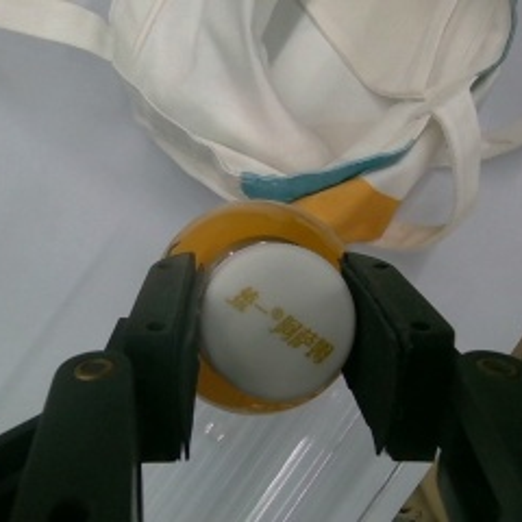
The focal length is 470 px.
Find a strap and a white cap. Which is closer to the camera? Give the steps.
Strap: at (68, 27), depth: about 25.3 cm
White cap: at (277, 305), depth: about 9.1 cm
Compare the depths: 9.1 < 25.3
Closer: white cap
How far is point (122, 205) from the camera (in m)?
0.33
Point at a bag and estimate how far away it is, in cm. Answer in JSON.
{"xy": [305, 98], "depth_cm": 33.0}
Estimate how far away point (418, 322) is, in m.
0.08
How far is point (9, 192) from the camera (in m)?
0.32
